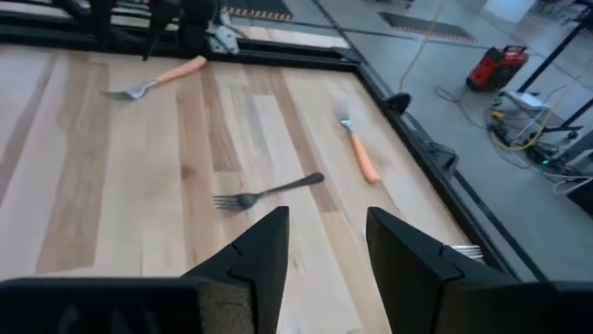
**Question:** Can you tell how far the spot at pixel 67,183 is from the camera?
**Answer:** It's about 347 millimeters away.

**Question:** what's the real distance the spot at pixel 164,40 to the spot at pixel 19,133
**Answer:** Best guess: 304 millimeters.

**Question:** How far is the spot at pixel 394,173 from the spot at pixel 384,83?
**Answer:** About 2364 millimeters apart.

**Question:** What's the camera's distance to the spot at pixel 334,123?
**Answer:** The spot at pixel 334,123 sits about 563 millimeters away.

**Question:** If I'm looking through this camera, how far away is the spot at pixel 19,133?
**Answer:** About 375 millimeters.

